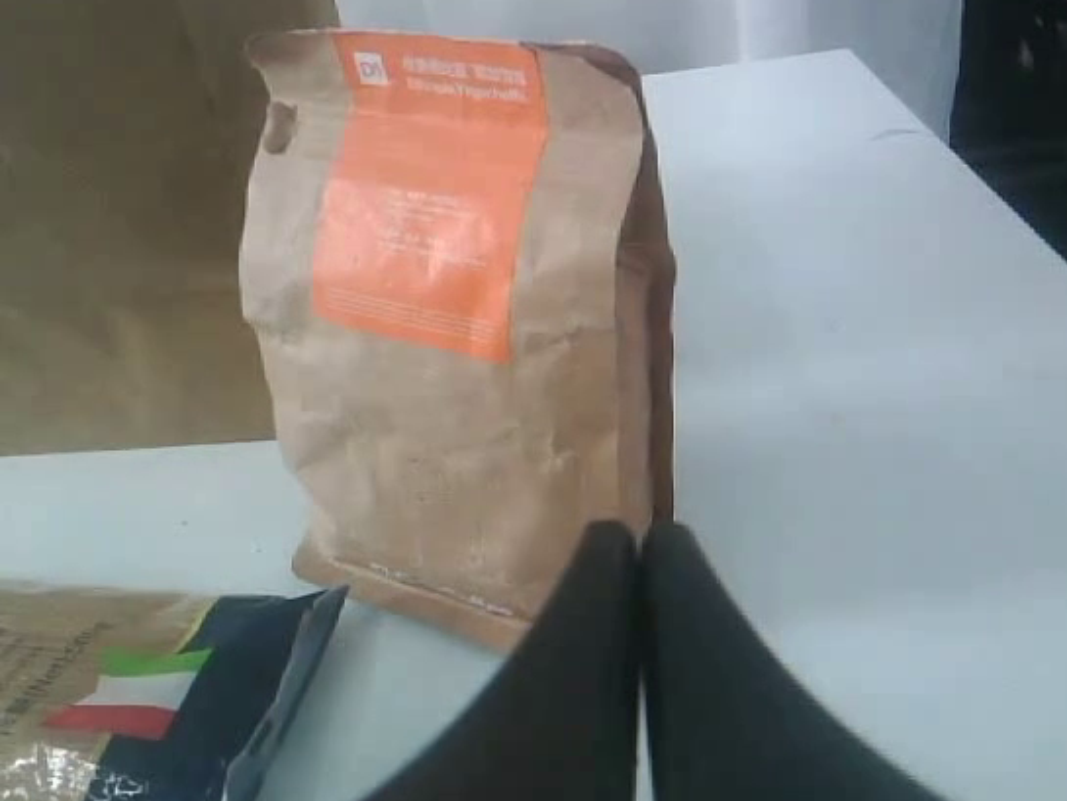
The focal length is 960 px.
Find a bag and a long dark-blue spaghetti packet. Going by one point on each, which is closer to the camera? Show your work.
Bag: at (459, 263), depth ≈ 26.5 cm
Long dark-blue spaghetti packet: at (149, 704), depth ≈ 29.8 cm
Comparison: 26.5 < 29.8
Answer: bag
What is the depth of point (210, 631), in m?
0.326
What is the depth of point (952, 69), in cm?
83.5
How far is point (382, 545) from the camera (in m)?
0.332
